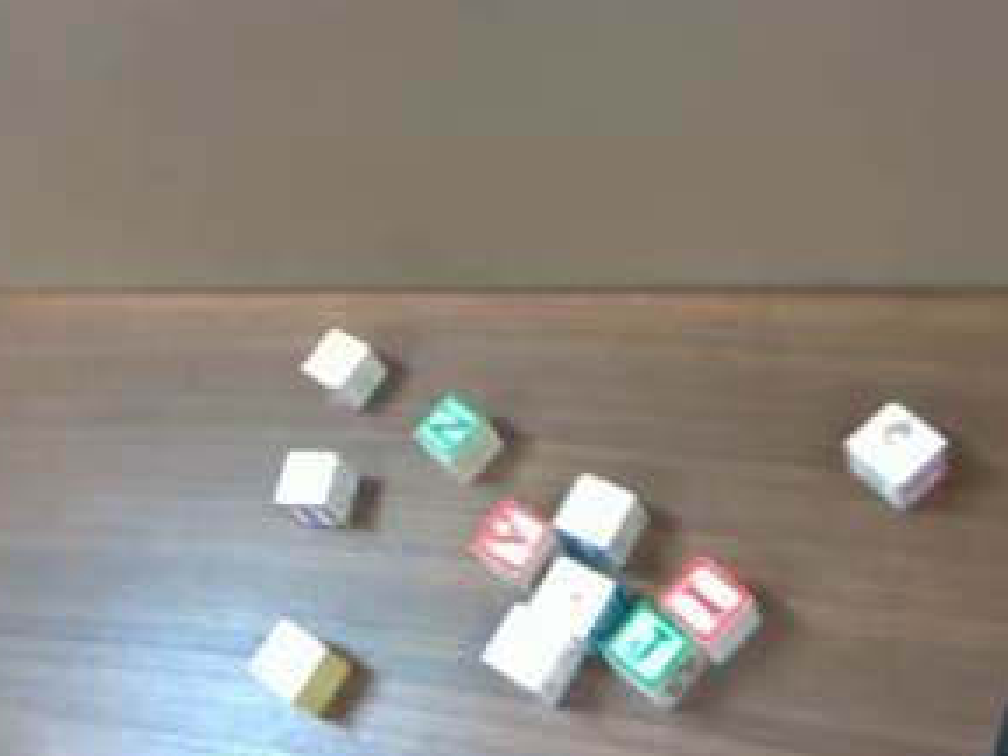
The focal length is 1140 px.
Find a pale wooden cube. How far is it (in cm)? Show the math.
Location: (897, 453)
Endpoints: (866, 428), (934, 483)
Size in the image = √((934 - 866)² + (483 - 428)²) = 87 px
True size ≈ 3.7 cm
Depth = focal length · true size / size in the image = 1140 · 3.7 / 87 = 48.5 cm
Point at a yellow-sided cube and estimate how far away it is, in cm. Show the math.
Location: (299, 666)
Endpoints: (263, 643), (335, 692)
Size in the image = √((335 - 263)² + (692 - 643)²) = 87 px
True size ≈ 4.3 cm
Depth = focal length · true size / size in the image = 1140 · 4.3 / 87 = 56.3 cm
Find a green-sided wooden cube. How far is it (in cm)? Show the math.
Location: (656, 656)
Endpoints: (622, 624), (687, 688)
Size in the image = √((687 - 622)² + (688 - 624)²) = 91 px
True size ≈ 3.9 cm
Depth = focal length · true size / size in the image = 1140 · 3.9 / 91 = 48.9 cm
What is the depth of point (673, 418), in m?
0.582
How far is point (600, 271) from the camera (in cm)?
63.5
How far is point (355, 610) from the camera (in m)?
0.588
